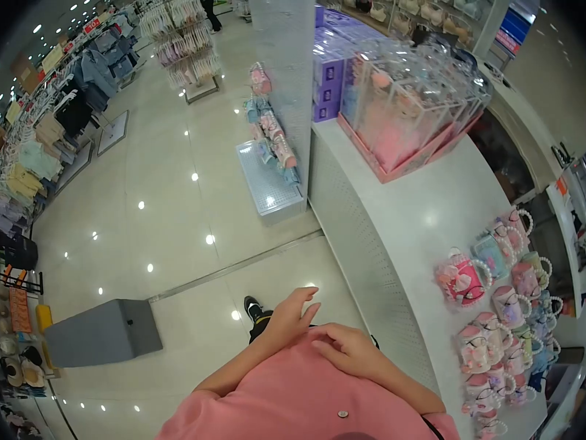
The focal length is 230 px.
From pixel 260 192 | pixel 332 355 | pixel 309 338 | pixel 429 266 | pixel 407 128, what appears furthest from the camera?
pixel 260 192

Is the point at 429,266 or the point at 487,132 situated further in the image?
the point at 487,132

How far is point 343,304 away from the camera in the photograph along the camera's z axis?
1326 millimetres

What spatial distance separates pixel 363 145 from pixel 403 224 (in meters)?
0.276

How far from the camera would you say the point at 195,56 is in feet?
5.478

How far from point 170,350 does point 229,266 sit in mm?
939

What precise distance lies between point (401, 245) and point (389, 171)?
220mm

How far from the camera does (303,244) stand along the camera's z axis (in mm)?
1471

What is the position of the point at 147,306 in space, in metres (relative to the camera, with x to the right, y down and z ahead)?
(-1.145, 0.657, 1.397)

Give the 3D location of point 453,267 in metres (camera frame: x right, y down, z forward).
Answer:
(0.422, 0.116, 0.468)

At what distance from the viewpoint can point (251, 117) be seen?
119.1 cm

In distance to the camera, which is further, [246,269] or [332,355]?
[246,269]

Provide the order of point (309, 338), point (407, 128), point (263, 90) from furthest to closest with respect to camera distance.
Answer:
point (263, 90) > point (407, 128) > point (309, 338)

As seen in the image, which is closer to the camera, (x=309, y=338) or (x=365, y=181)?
(x=309, y=338)

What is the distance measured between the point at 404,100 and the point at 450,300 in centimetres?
55.4

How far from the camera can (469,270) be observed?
43.8cm

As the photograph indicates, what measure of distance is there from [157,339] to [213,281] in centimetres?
73.8

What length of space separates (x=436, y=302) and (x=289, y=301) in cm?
47.1

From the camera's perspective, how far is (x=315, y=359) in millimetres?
312

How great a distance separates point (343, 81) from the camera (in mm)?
578

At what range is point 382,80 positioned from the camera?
1.432 ft

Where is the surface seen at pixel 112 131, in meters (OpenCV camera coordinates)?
(-2.846, -1.477, 2.487)

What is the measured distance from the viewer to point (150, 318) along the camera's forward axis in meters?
1.355
